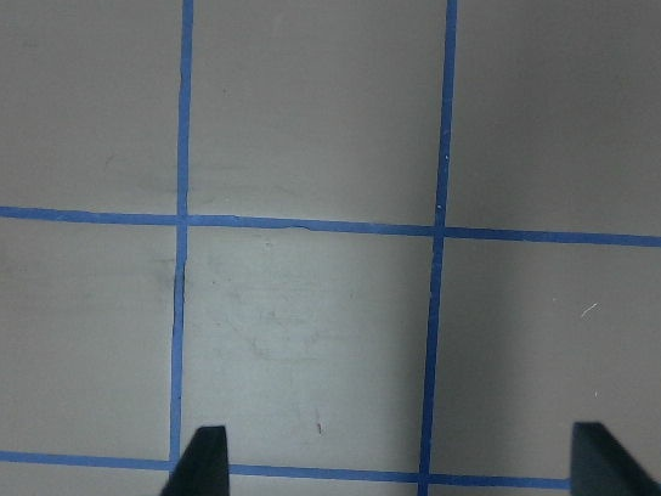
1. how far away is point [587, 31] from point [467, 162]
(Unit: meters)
0.162 m
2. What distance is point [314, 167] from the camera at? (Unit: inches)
20.5 in
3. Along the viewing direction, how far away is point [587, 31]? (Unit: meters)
0.499 m
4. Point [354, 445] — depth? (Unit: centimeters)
54.6 cm
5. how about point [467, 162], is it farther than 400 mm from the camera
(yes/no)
yes
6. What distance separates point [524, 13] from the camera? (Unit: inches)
19.7 in
